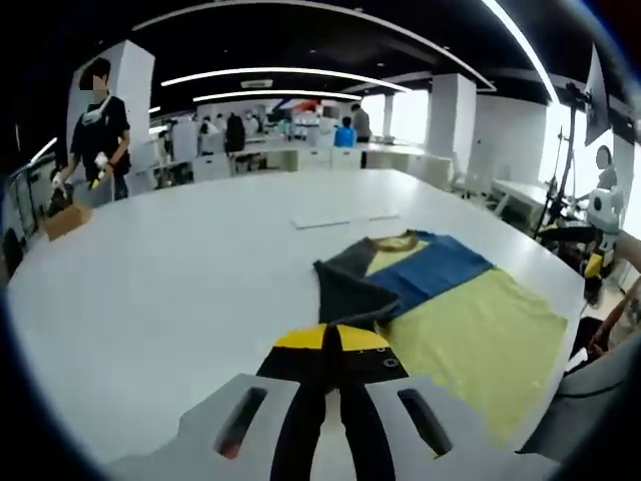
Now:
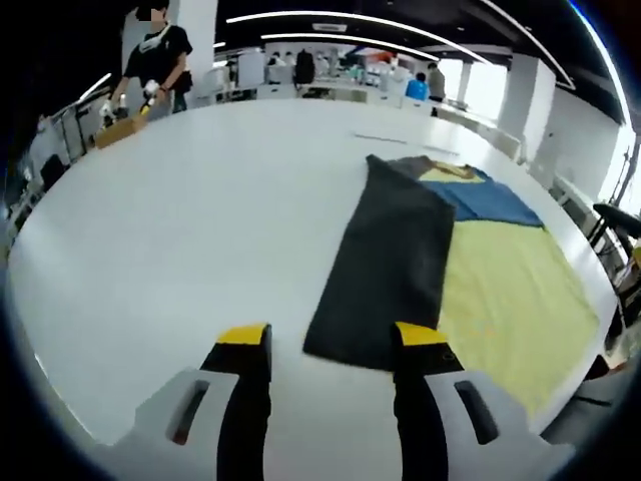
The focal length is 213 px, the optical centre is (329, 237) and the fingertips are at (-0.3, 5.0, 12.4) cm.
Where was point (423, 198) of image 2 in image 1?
[374, 302]
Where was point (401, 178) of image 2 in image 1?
[349, 284]
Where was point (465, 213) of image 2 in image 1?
[416, 298]
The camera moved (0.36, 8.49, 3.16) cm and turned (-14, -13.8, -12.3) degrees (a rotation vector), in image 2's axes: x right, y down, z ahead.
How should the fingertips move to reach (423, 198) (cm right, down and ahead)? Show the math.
Match in image 1: (374, 302)
Lens distortion: too large to triangulate
Depth by eye ≈ 23.9 cm
Right of the camera ≈ 11.4 cm
Down from the camera ≈ -4.6 cm
From the fingertips = (right, down, depth) - fingertips = (11.4, -4.6, 23.9) - (-0.3, 5.0, 12.4) = (11.7, -9.6, 11.5) cm
Would closing now pinch that exact spot? no
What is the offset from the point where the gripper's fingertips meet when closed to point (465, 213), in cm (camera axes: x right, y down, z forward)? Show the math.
Match in image 1: (416, 298)
Lens distortion: too large to triangulate
Depth by eye ≈ 23.7 cm
Right of the camera ≈ 17.7 cm
Down from the camera ≈ -3.0 cm
From the fingertips = (right, down, depth) - fingertips = (17.7, -3.0, 23.7) - (-0.3, 5.0, 12.4) = (18.0, -8.0, 11.3) cm
Would closing now pinch that exact spot? no
